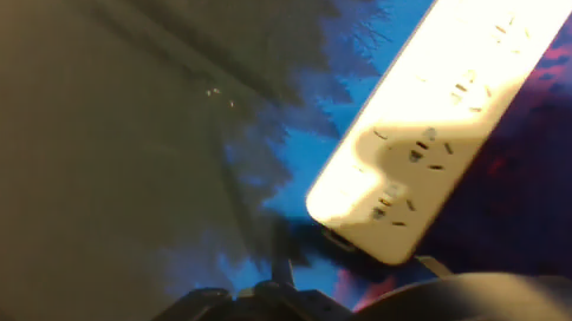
- What's the depth of the spot at pixel (143,242) in this frame? (Unit: mm) Digits only.
= 361
- What's the distance from my viewpoint to the spot at pixel (248,190)? (Unit: mm) Digits only.
= 359
- The spot at pixel (340,270) — depth? (Unit: mm) Digits only.
= 364
- The spot at pixel (326,7) — depth? (Unit: mm) Digits only.
= 352
- What's the camera depth reading for the spot at pixel (268,214)? (Unit: mm) Digits only.
= 360
- How far off is the spot at pixel (342,46) from whoever took this picture? (Unit: mm) Digits only.
= 354
- How far away from the viewer does the spot at pixel (91,115) sit? (Unit: mm) Digits only.
= 354
